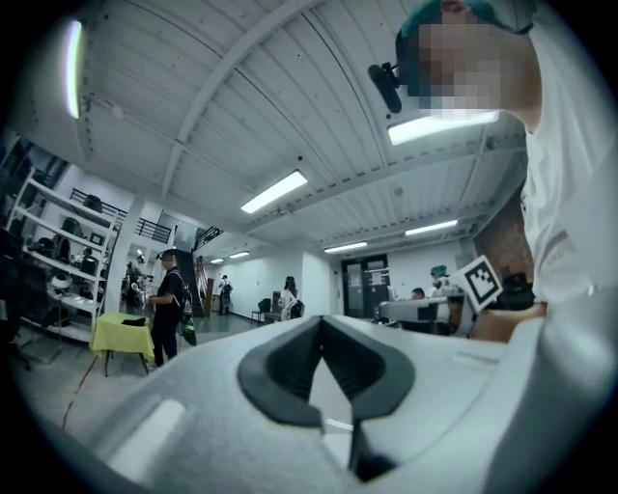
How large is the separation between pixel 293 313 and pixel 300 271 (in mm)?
1428

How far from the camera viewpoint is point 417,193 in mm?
2370

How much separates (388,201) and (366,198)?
19.73 inches

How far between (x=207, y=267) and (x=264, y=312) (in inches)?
137.19

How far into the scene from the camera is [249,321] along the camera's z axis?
387.9 cm

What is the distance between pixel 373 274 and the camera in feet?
15.926

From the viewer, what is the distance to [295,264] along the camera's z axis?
3.949 m

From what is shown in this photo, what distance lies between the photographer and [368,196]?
100.43 inches

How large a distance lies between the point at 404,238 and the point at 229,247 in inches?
230.75

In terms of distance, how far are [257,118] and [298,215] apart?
7.018 feet

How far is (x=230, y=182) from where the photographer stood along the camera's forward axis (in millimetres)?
2133

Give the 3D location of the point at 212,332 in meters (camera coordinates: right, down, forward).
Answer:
(-2.223, 1.922, 2.510)

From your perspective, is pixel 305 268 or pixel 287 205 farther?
pixel 305 268

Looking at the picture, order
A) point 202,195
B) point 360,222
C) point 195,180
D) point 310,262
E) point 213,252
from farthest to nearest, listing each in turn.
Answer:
point 213,252, point 310,262, point 360,222, point 202,195, point 195,180

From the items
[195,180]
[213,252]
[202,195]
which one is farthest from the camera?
[213,252]

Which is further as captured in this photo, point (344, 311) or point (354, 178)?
point (344, 311)

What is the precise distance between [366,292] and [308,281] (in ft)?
7.565

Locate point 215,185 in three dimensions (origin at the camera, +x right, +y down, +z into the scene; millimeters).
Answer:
(-1730, -1042, 2156)

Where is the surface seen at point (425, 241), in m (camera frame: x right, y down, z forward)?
(3.610, -0.106, 4.061)

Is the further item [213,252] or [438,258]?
[213,252]

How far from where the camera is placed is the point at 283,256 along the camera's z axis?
4.257 meters

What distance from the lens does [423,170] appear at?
1.603 metres

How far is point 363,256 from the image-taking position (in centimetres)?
497.6
